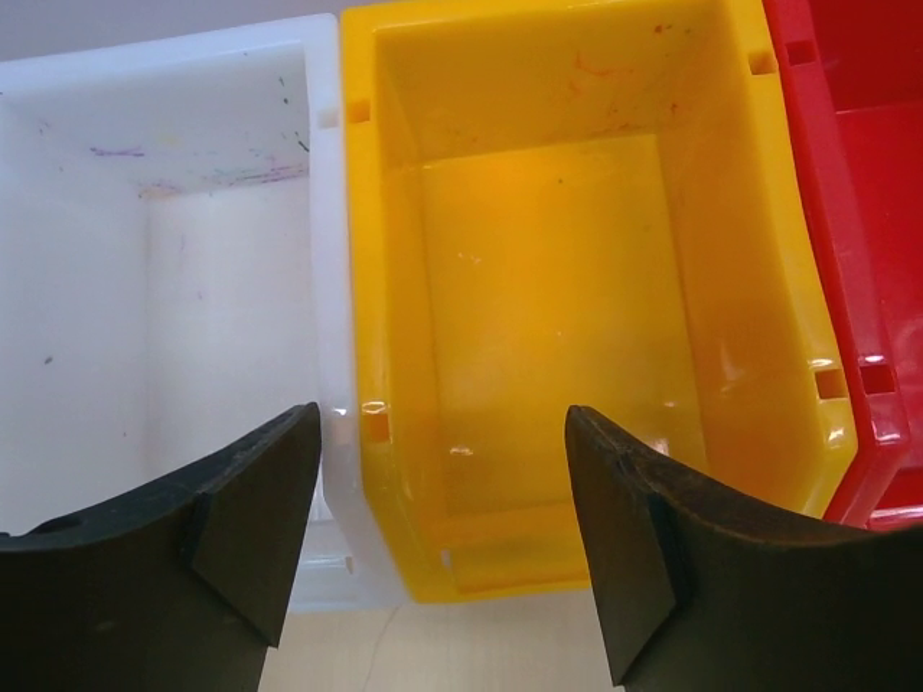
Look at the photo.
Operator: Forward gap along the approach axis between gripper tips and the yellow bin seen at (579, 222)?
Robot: Around 10.3 centimetres
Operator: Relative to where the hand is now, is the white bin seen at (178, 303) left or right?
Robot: Left
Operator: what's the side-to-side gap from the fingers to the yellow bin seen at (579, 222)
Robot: Right: 5.2 centimetres
